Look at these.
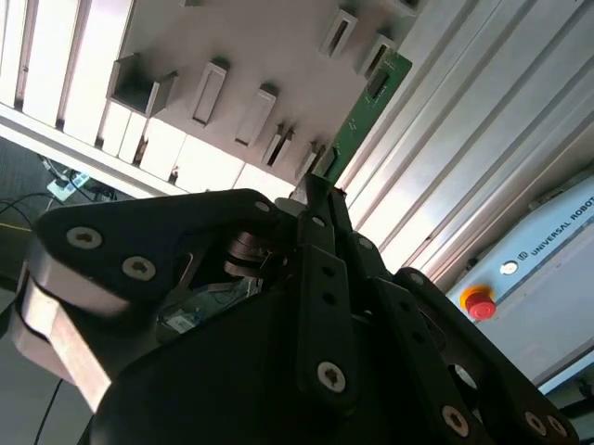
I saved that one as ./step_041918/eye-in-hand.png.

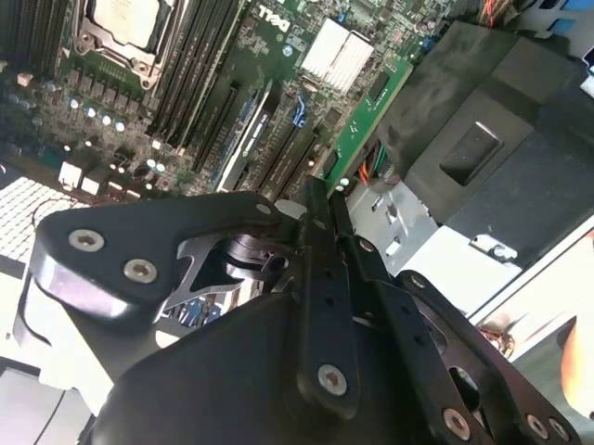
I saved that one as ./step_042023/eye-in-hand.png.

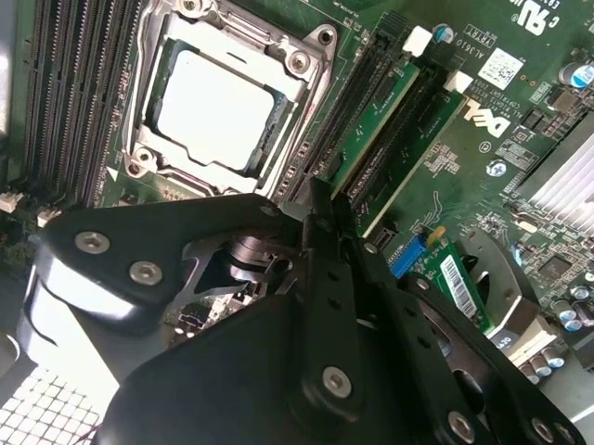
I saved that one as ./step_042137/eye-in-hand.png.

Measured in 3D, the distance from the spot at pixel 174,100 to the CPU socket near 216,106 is 18 millimetres.
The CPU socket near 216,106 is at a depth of 156 millimetres.
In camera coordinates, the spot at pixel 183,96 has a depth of 155 millimetres.
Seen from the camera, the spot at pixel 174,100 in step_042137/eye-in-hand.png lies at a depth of 157 millimetres.
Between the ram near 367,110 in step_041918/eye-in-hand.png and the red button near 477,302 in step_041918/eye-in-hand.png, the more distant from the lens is the red button.
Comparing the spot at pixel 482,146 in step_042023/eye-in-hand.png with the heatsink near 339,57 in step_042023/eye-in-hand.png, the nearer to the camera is the spot at pixel 482,146 in step_042023/eye-in-hand.png.
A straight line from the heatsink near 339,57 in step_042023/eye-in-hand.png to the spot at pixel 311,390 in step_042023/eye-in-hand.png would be 281 millimetres long.
